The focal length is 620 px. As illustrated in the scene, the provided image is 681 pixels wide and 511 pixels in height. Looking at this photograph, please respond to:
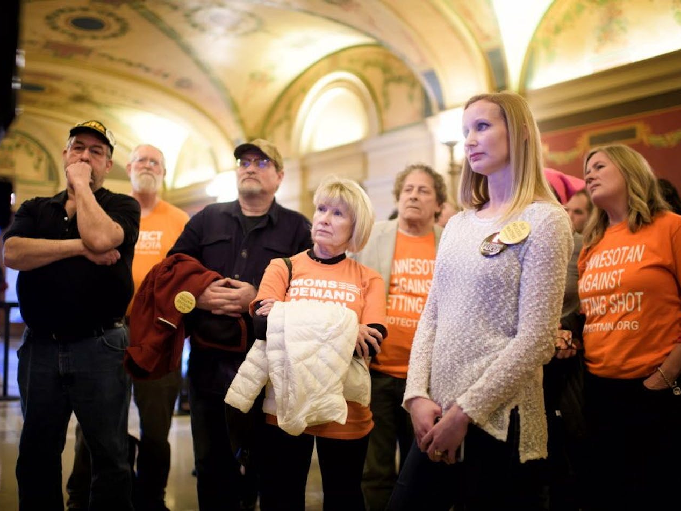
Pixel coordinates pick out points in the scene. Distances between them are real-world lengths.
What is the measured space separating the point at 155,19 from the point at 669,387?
9558mm

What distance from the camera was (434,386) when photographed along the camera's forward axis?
169 centimetres

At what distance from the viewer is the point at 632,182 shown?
235 centimetres

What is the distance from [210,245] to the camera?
2721 millimetres

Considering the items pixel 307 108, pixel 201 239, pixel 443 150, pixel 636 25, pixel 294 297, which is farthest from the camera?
pixel 307 108

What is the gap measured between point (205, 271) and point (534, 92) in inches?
236

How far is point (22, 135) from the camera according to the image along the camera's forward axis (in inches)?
640

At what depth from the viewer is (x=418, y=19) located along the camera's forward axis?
7.69 m

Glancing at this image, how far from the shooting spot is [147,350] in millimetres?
2421

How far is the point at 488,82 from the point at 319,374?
647 cm

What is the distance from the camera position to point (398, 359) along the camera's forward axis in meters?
2.85

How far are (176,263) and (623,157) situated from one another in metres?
1.83

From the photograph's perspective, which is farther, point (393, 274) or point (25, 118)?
point (25, 118)

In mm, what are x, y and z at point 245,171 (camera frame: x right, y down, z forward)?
(-425, -373, 2748)

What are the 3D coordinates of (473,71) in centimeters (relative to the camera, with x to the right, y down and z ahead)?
(166, -230, 771)

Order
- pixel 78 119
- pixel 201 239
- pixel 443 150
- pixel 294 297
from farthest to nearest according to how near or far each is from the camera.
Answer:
pixel 78 119 > pixel 443 150 > pixel 201 239 > pixel 294 297

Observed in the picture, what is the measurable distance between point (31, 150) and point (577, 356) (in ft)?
55.8

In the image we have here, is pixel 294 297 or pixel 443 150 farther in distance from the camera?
pixel 443 150

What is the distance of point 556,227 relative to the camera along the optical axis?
1545mm

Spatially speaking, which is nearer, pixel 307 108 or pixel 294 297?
pixel 294 297

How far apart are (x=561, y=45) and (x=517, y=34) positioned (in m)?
0.56

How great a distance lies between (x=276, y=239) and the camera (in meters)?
2.70

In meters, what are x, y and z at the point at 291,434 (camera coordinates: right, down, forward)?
(-0.17, 0.60, 2.07)
